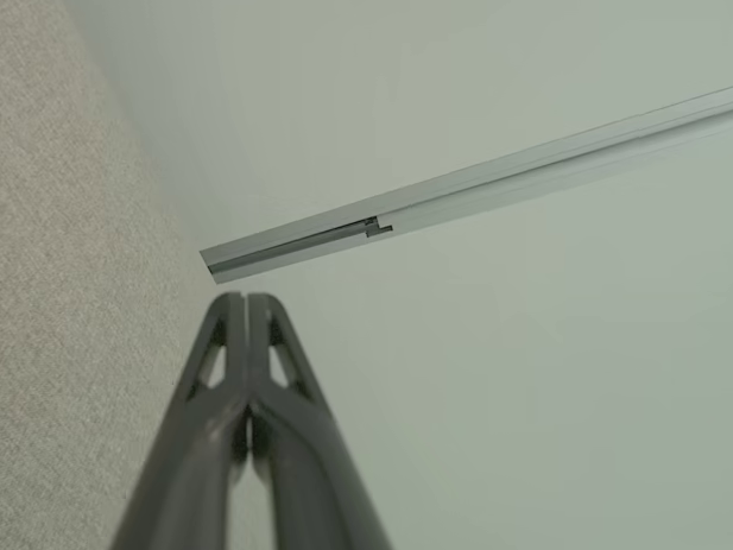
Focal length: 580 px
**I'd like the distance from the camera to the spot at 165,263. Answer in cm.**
34.1 cm

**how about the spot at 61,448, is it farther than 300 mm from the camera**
no

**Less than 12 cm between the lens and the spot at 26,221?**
no

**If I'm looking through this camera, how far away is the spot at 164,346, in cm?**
30.8 cm

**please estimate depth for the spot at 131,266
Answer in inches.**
11.5 in

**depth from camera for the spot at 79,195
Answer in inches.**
10.3 in

